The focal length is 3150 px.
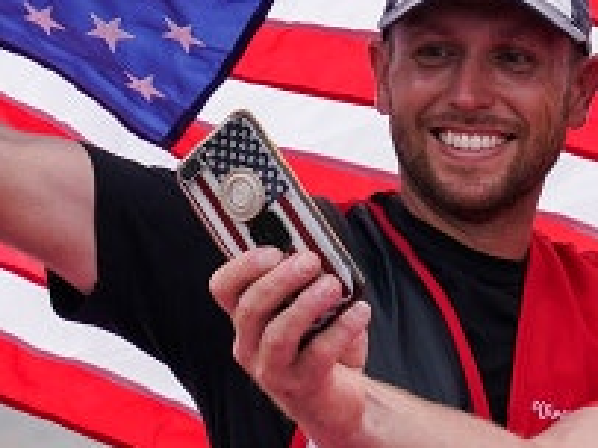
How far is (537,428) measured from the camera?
13.2 ft

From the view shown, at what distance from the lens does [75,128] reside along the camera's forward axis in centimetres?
508

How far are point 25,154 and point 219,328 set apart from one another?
34 centimetres

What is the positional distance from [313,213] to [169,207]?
0.93 metres

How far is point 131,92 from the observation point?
5.05m

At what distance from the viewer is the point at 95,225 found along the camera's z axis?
4.04 meters

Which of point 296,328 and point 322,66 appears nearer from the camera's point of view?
point 296,328

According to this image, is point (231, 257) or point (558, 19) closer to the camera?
point (231, 257)

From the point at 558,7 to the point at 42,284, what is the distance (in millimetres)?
1456

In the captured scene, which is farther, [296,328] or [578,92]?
[578,92]

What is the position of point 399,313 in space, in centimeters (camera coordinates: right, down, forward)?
(13, 12, 407)

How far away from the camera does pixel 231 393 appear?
13.3 feet

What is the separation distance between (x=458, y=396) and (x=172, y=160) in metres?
1.23

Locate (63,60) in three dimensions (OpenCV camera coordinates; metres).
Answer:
(-0.38, -0.26, 5.02)

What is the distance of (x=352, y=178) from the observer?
5302 mm

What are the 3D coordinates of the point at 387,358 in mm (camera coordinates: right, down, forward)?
(112, 170, 3994)

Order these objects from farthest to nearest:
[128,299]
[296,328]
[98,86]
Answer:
1. [98,86]
2. [128,299]
3. [296,328]

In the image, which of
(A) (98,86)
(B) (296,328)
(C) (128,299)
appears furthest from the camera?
(A) (98,86)

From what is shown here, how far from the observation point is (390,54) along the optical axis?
4.26 m

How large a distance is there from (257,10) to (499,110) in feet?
3.38

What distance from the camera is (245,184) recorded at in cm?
311

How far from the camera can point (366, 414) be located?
10.9ft

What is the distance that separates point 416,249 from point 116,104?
1028 mm
